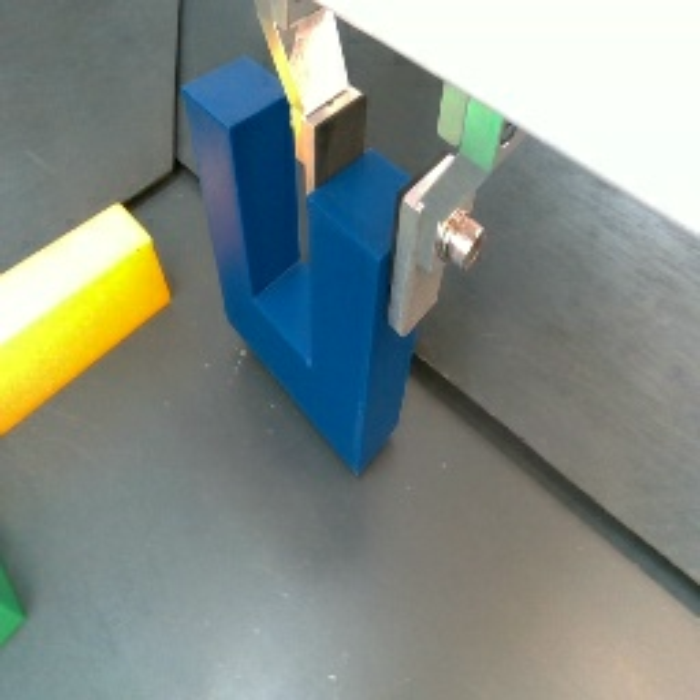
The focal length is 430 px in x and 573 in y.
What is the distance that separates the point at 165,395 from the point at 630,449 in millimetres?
223

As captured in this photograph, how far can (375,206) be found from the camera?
145 mm

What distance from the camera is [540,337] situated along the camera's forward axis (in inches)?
7.88

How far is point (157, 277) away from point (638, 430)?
24.9cm

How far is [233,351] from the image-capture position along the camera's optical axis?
0.241 m

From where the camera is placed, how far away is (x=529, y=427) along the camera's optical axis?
0.201 meters

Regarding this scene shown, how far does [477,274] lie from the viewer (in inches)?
8.43

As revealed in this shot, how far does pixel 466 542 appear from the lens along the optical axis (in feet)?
0.618

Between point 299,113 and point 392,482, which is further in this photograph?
point 392,482

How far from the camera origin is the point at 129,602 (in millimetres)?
175

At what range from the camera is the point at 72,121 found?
280mm

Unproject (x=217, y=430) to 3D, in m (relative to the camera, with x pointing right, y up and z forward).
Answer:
(-0.063, -0.029, 0.216)

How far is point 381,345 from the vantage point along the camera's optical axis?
16.1 centimetres

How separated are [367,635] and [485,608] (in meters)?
0.049

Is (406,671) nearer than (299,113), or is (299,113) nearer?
(299,113)

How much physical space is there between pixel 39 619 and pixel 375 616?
13.7 centimetres

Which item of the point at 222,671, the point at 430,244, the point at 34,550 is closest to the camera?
the point at 430,244

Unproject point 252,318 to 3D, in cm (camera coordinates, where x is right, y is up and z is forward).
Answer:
(-4.6, 1.4, 22.4)

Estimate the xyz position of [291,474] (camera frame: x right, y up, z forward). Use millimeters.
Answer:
(-24, -43, 205)

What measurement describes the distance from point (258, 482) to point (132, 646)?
0.069 meters

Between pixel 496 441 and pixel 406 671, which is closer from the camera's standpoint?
pixel 406 671

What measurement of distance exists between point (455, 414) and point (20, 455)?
0.714 ft

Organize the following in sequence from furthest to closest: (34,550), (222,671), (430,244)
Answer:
(34,550) > (222,671) > (430,244)
